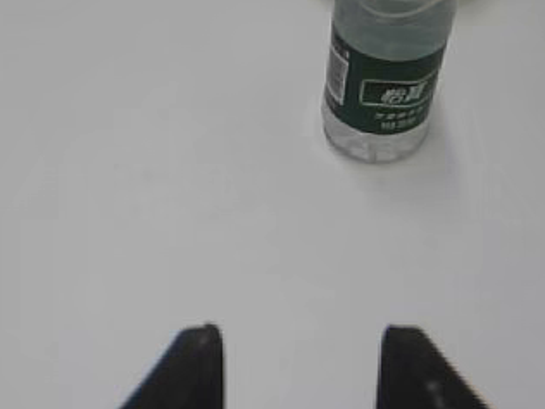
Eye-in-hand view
The camera sees the spot at pixel (152, 59) at a depth of 50 centimeters.
The depth of the spot at pixel (388, 280) is 40 centimeters.
Between the spot at pixel (264, 85) and the bottle at (392, 37), the one lying at greater depth is the spot at pixel (264, 85).
From the bottle at (392, 37) to the spot at pixel (369, 111) it is 5 centimeters.
